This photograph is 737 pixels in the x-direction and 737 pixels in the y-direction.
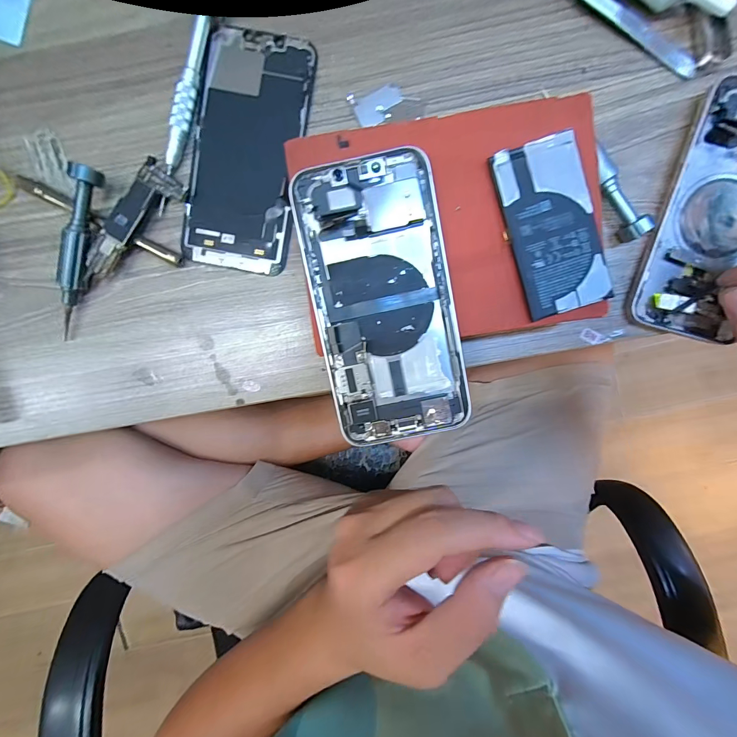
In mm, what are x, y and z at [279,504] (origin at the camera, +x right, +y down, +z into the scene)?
(-103, 158, 402)

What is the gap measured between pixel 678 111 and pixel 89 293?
0.389 meters

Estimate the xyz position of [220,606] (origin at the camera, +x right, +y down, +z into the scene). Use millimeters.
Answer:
(-159, 255, 372)

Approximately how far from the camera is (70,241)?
0.208 metres

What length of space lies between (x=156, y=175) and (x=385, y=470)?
444 millimetres

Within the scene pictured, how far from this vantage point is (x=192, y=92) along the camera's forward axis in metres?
0.210

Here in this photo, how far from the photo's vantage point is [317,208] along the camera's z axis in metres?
0.177

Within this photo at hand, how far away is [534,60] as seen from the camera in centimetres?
21.3

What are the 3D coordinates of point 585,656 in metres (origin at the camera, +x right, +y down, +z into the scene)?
(0.137, 0.182, 0.220)

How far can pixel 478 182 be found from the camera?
0.594 feet

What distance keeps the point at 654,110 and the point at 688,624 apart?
45.8 cm

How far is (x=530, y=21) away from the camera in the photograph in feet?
0.688

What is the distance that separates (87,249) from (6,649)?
1659 mm

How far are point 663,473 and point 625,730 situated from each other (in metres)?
1.054

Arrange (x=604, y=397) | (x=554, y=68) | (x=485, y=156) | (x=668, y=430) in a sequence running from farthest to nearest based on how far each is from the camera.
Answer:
(x=668, y=430), (x=604, y=397), (x=554, y=68), (x=485, y=156)

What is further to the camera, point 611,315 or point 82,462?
point 82,462

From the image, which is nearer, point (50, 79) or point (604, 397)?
point (50, 79)

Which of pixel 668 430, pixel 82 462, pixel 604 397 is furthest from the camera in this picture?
pixel 668 430

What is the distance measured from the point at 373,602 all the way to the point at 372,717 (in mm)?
113

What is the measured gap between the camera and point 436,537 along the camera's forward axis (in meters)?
0.160

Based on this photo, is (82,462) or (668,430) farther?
(668,430)

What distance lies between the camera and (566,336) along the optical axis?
228mm

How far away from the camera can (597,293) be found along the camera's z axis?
0.180 metres
